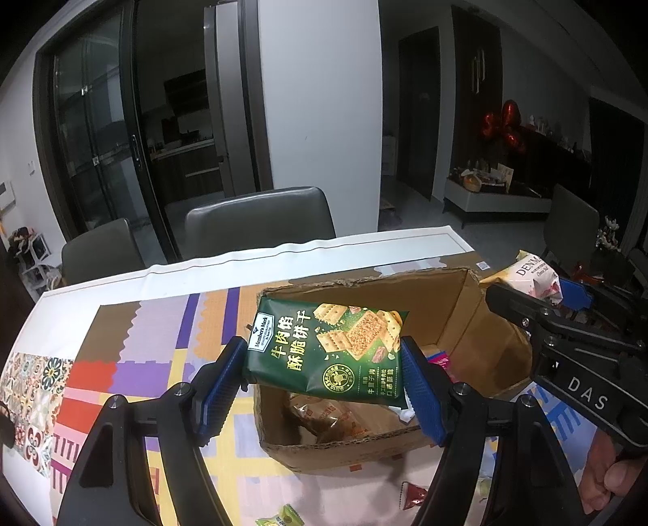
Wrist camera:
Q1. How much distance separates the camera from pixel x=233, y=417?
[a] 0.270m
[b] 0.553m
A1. [a] 0.270m

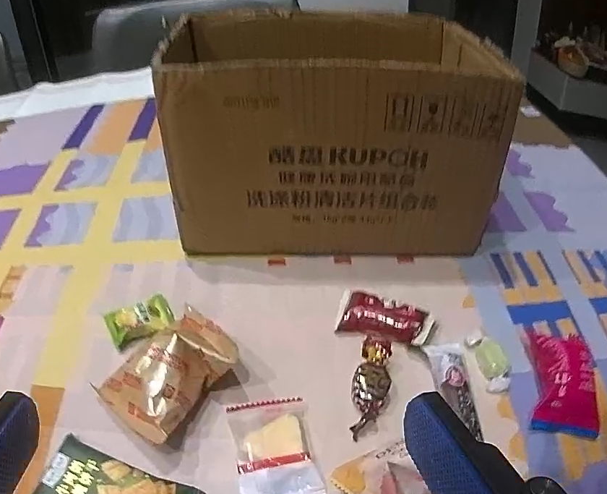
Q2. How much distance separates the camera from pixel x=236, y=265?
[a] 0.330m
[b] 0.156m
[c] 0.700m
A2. [a] 0.330m

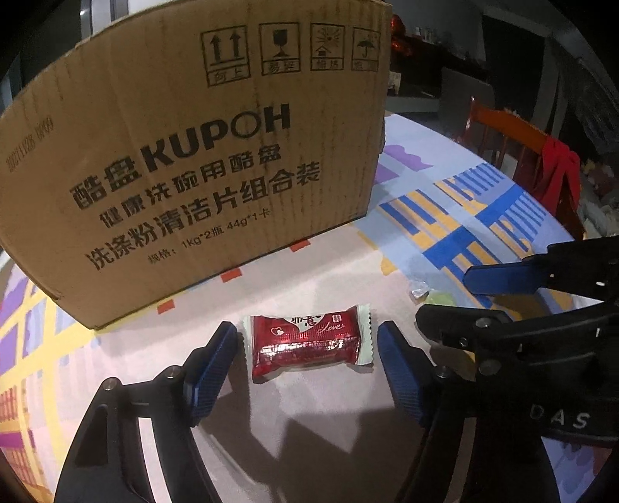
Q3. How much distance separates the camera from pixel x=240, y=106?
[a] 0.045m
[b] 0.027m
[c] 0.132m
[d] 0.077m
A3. [d] 0.077m

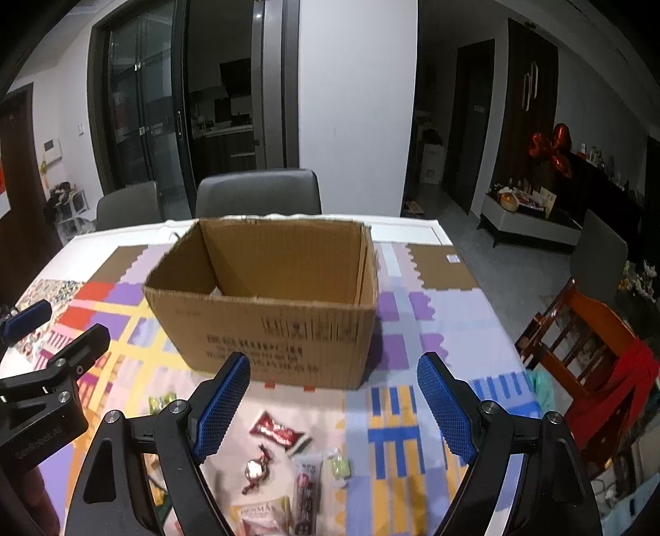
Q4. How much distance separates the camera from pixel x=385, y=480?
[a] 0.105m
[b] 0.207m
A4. [b] 0.207m

